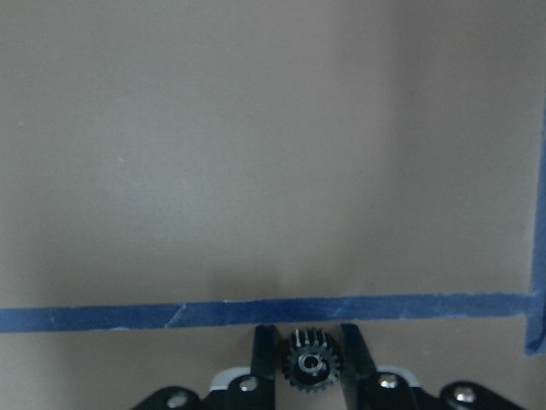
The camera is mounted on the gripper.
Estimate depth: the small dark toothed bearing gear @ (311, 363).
The depth is 14.8 centimetres.

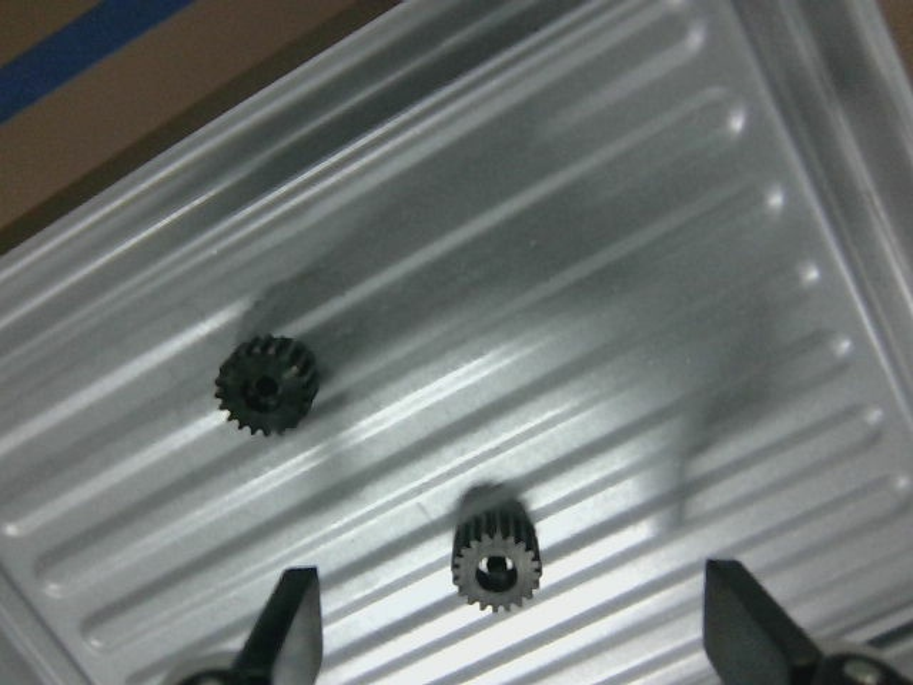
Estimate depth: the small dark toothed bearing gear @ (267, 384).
The depth is 15.0 centimetres.

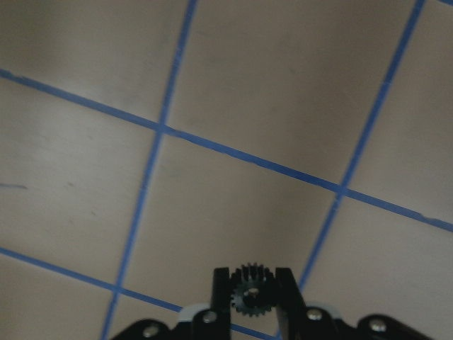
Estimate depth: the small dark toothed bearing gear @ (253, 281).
The depth is 14.1 centimetres.

